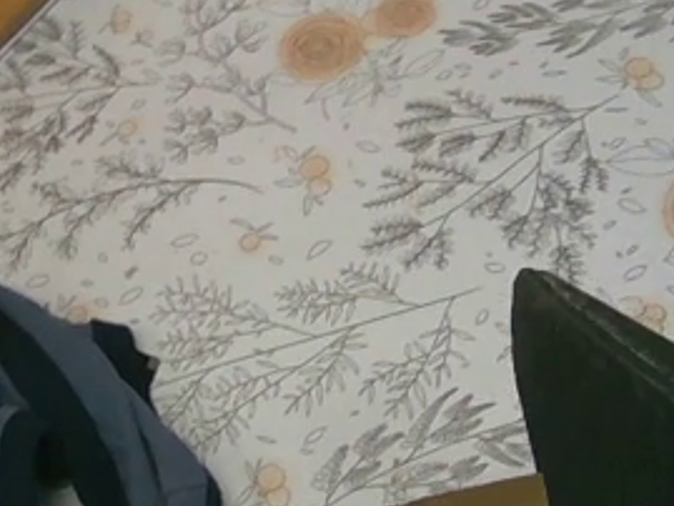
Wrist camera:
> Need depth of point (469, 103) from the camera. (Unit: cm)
41.7 centimetres.
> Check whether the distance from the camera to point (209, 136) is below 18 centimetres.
No.
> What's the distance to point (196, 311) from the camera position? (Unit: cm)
39.4 centimetres.
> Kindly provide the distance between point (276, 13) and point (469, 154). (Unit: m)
0.122 metres.
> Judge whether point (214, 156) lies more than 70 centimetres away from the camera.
No.
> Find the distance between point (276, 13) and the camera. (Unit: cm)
46.0 centimetres.
